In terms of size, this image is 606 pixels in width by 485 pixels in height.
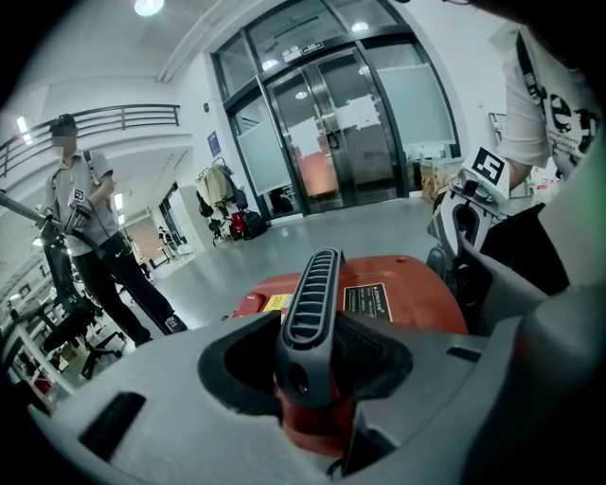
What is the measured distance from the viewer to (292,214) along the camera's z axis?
274.1cm

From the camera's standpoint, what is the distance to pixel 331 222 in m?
1.875

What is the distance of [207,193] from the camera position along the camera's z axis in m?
2.262

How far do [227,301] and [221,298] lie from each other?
0.110m

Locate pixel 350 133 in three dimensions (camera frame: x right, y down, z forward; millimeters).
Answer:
(714, -1605, 1749)

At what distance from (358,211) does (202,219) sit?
3518mm

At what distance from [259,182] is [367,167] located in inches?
80.00

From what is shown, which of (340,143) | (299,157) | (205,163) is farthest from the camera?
(205,163)

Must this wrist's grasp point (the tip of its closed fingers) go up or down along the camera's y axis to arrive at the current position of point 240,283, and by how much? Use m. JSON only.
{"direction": "down", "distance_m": 0.301}

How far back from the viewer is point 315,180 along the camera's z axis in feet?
7.565

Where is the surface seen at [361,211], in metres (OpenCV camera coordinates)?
(0.828, -0.419, 1.903)

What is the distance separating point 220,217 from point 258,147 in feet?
5.583

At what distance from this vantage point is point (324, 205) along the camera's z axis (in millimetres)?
2453

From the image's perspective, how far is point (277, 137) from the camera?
2073 mm

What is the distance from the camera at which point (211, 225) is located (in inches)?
109.97

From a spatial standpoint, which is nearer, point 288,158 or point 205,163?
point 288,158

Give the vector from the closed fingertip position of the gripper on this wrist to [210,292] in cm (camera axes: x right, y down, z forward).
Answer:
(-83.3, 40.5, 100.2)

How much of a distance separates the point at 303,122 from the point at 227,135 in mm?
1517

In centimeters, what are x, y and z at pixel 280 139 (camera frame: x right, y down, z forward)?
(-36.6, -171.3, 208.5)

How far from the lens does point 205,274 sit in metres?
1.537

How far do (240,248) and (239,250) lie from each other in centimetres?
10.1

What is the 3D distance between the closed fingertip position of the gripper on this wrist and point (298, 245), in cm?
137.4

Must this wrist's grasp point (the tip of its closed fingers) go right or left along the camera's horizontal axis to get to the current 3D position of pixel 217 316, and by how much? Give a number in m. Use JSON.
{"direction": "left", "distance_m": 0.567}

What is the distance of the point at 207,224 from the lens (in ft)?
10.590

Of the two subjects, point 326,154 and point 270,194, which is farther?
point 270,194

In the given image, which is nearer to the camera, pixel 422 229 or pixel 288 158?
pixel 422 229

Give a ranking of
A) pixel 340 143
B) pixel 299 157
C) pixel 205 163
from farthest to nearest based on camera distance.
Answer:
1. pixel 205 163
2. pixel 299 157
3. pixel 340 143
